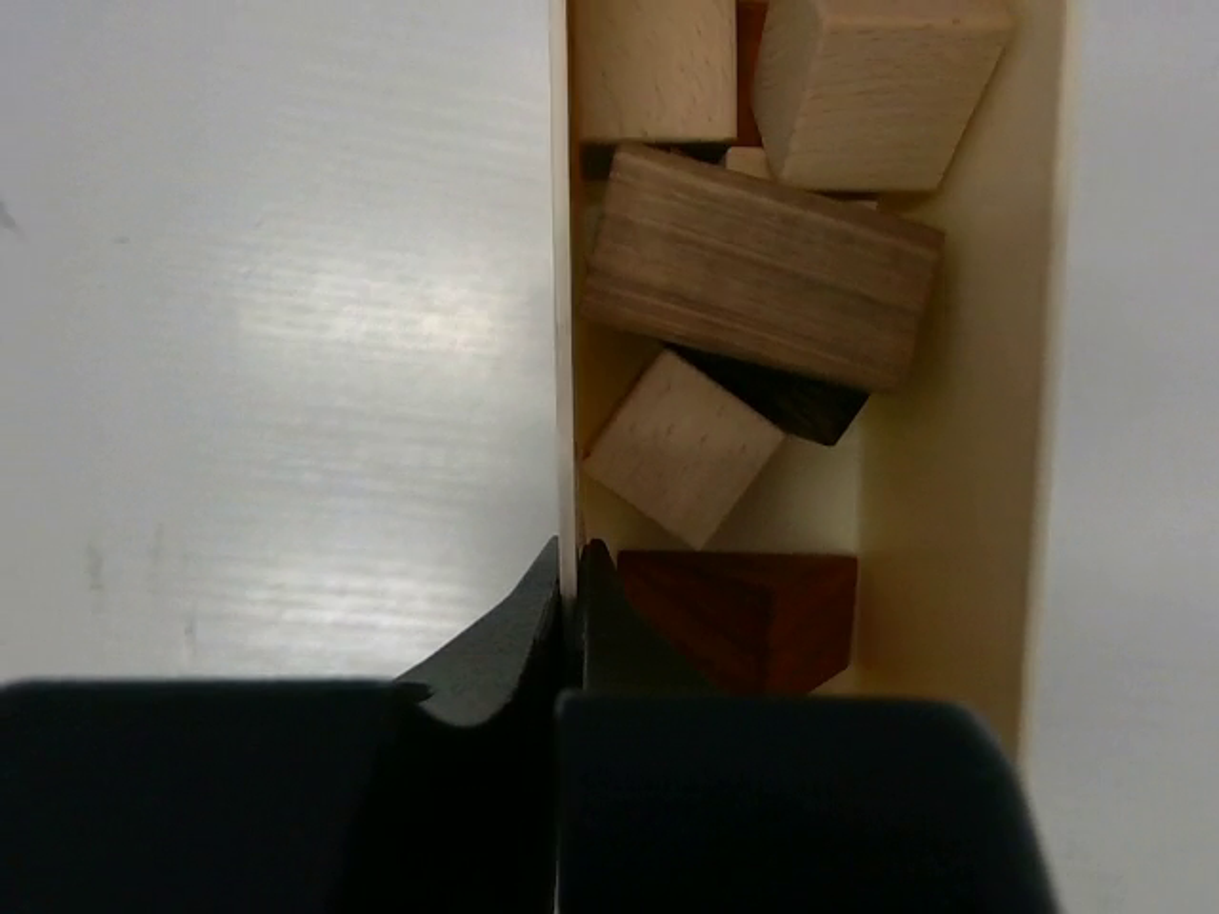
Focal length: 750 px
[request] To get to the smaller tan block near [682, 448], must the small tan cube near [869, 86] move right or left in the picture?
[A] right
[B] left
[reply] B
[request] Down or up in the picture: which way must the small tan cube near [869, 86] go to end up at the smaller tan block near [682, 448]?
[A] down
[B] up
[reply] A
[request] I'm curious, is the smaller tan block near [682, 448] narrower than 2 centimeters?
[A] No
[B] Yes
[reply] A
